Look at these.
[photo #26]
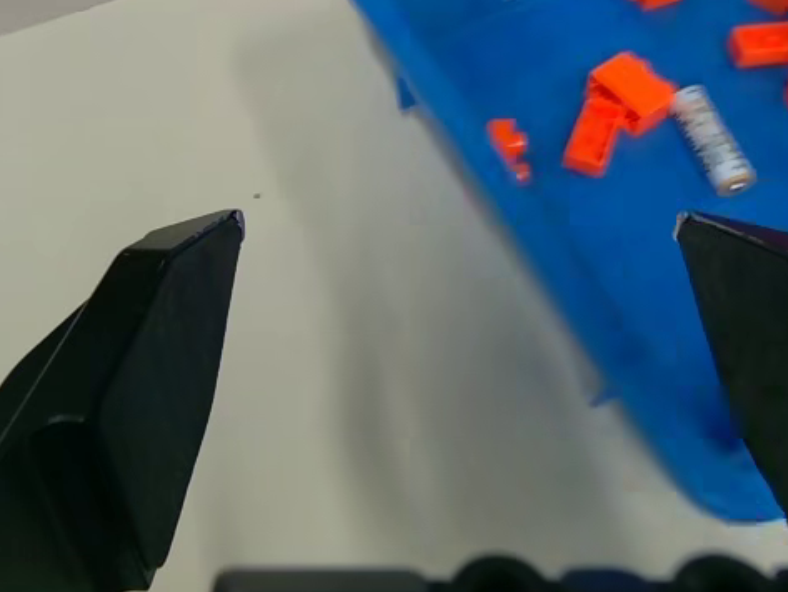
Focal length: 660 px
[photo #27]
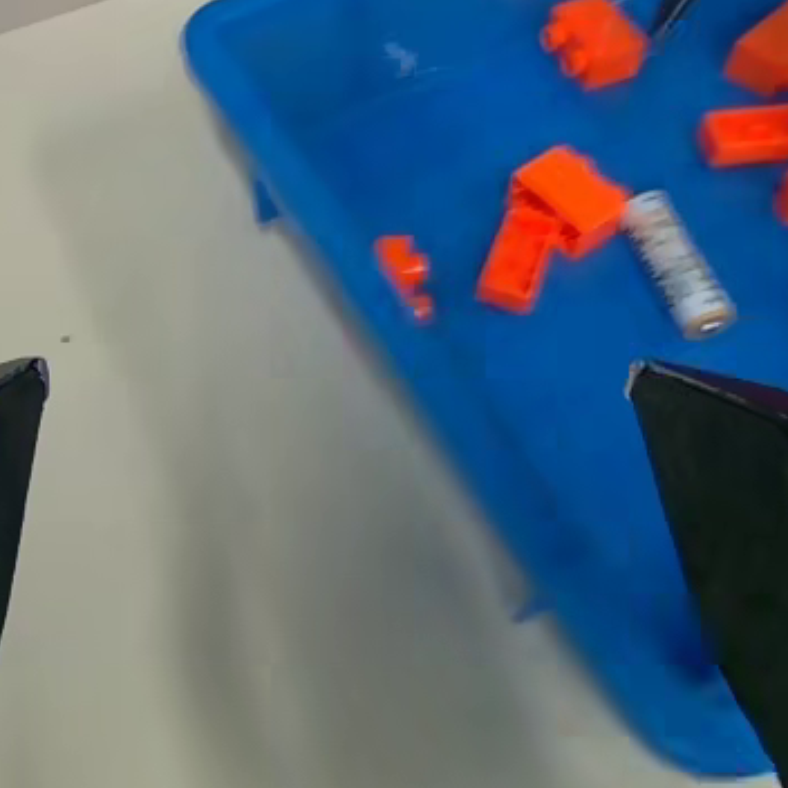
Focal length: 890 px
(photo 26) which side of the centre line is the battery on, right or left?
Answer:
Right
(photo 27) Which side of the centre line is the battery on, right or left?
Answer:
Right
